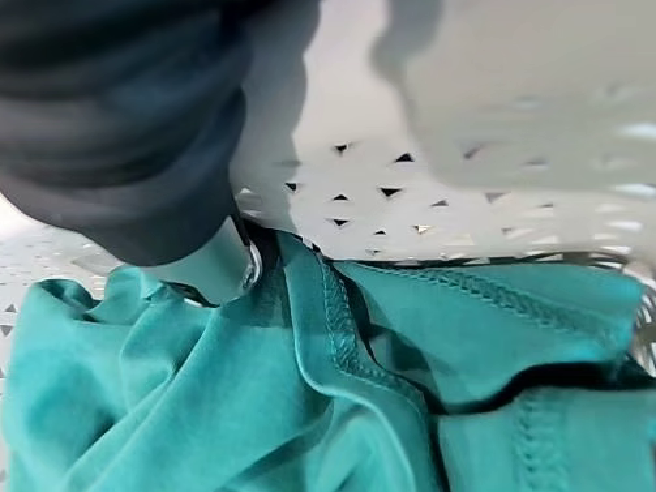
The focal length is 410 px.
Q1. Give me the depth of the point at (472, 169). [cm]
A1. 6.4 centimeters

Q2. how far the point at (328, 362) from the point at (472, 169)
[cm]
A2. 5.7 centimeters

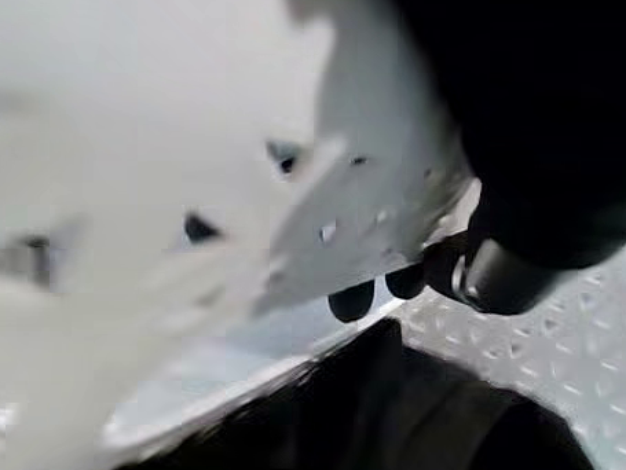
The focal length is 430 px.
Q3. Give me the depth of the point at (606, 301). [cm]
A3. 17.0 centimeters

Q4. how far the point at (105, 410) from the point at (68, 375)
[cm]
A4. 1.8 centimeters

